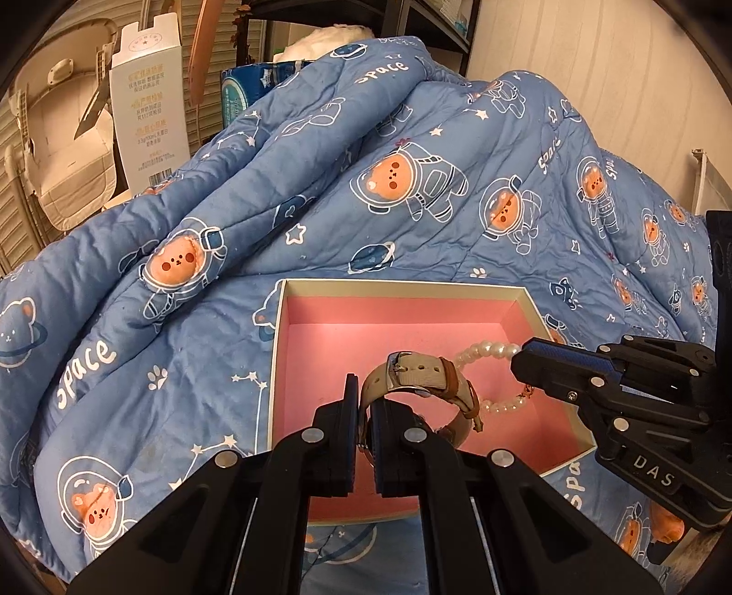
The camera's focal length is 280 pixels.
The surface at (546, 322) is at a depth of 26 cm.
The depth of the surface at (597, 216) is 31 cm.
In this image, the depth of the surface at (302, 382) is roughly 19 cm.
